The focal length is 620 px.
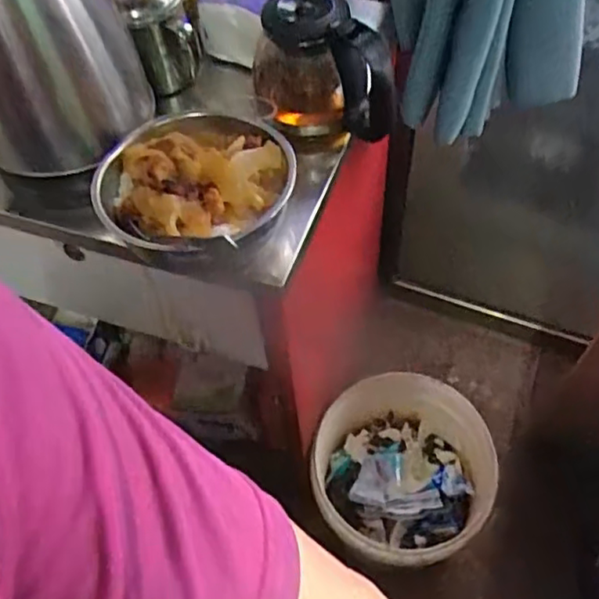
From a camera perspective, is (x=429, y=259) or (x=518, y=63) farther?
(x=429, y=259)

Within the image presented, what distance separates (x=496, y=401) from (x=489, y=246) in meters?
0.444

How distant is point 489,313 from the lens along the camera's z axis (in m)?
1.280

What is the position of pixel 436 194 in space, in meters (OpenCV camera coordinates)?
(0.323, -0.248, 1.431)

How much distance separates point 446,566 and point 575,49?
0.852 metres

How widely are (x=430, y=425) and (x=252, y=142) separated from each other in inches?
28.34

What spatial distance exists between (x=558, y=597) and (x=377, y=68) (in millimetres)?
836

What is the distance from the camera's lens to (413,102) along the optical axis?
64.7 centimetres

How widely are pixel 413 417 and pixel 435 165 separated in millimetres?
591

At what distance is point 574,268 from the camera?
1.418 meters

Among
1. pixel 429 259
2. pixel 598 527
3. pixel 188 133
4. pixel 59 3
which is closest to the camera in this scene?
pixel 59 3

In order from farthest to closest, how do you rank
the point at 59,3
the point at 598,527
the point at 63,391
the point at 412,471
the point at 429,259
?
the point at 429,259, the point at 412,471, the point at 598,527, the point at 59,3, the point at 63,391

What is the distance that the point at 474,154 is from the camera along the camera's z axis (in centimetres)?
131.9

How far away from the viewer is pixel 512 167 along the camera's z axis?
1328 mm

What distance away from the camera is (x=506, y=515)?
102.8cm

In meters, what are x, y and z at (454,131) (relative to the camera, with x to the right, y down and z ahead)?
(0.166, -0.181, 0.648)

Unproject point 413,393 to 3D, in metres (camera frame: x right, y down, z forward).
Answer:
(0.183, 0.150, 0.994)

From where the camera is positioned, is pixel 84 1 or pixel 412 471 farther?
pixel 412 471

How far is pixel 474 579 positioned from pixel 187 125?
87.2 cm

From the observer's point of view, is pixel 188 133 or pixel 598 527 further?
pixel 598 527

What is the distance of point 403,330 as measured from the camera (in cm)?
127.8

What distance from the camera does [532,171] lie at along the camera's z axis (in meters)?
1.321

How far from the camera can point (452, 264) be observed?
5.084 feet
